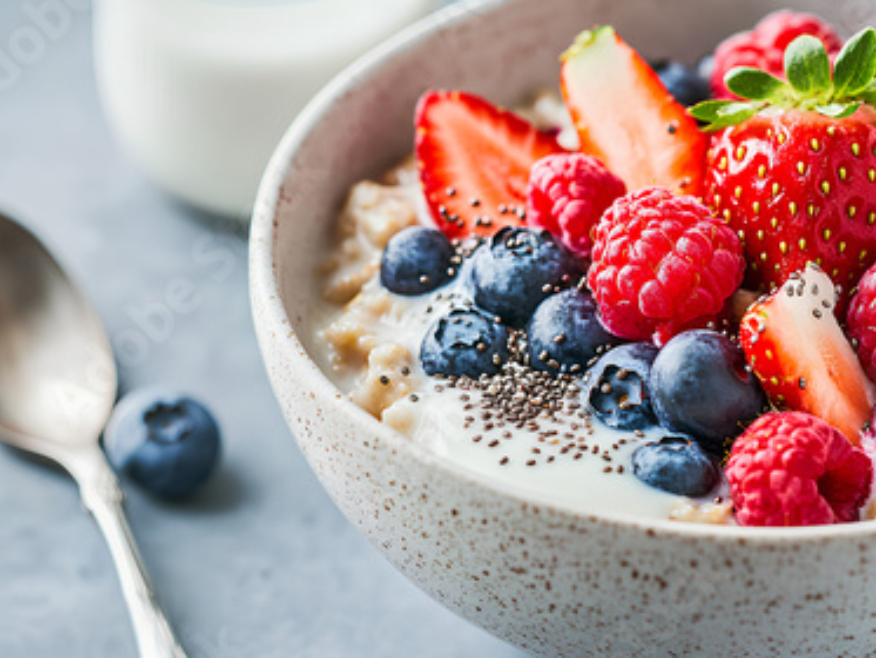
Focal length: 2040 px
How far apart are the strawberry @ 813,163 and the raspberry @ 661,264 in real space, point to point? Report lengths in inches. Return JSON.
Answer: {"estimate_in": 1.1}
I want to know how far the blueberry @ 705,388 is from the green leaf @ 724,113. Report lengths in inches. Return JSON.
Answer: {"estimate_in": 1.8}
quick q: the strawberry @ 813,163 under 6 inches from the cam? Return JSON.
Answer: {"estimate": false}
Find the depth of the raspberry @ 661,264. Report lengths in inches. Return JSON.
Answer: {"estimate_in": 11.4}
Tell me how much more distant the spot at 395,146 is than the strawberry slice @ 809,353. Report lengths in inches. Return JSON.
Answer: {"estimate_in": 2.8}
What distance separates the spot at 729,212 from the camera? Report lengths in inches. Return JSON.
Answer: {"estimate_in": 12.0}
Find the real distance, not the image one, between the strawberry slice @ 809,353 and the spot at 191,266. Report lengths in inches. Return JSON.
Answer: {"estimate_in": 6.1}
